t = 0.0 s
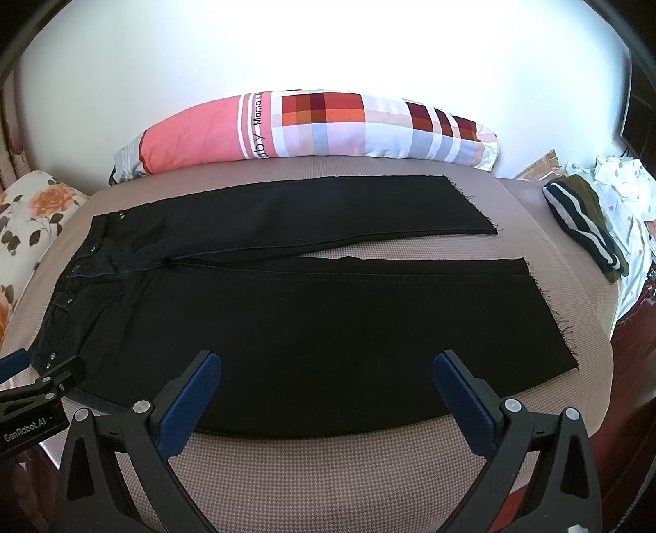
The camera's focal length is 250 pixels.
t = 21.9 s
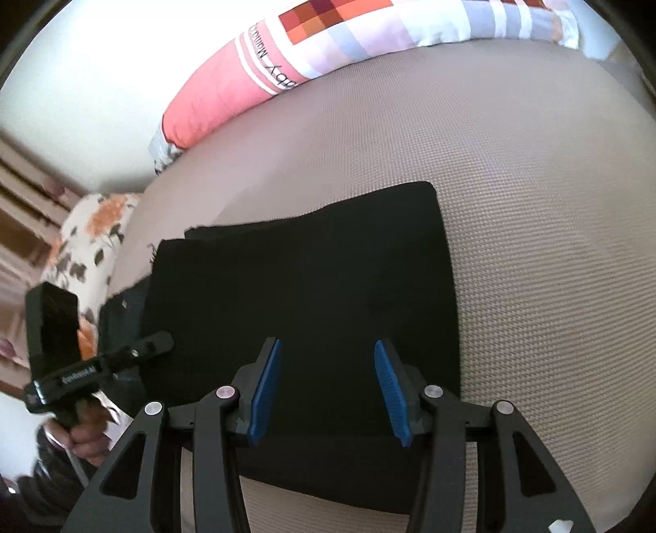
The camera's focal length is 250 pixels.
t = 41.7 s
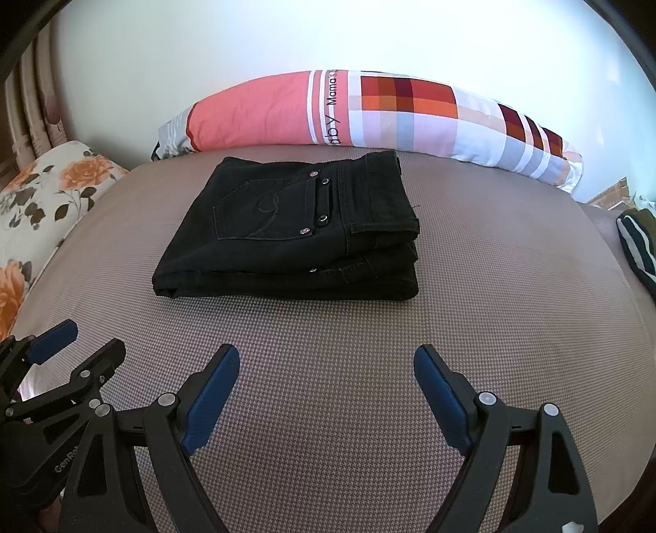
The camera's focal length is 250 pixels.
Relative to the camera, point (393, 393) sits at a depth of 16 cm.
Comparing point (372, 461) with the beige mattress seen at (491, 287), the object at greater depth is the beige mattress seen at (491, 287).
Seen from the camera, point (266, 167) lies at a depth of 31 cm.
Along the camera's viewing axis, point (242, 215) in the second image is 27 cm out.
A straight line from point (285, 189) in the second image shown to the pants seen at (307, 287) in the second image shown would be 12 cm long.
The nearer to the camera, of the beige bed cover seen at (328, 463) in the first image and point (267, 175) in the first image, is the beige bed cover seen at (328, 463) in the first image.
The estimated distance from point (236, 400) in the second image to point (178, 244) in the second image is 21 cm.
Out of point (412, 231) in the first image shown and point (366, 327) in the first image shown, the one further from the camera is point (412, 231) in the first image shown.
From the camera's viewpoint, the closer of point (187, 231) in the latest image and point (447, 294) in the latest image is point (447, 294) in the latest image.
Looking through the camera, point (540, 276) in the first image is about 30 cm away.
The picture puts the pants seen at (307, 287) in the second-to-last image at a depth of 18 cm.
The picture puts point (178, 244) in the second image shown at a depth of 23 cm.
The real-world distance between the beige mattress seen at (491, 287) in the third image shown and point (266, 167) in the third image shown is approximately 31 cm.
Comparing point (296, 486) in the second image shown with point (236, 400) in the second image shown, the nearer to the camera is point (236, 400) in the second image shown.
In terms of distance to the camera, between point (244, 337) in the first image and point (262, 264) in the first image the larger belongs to point (262, 264) in the first image.
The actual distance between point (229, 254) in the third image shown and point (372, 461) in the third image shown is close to 20 cm.
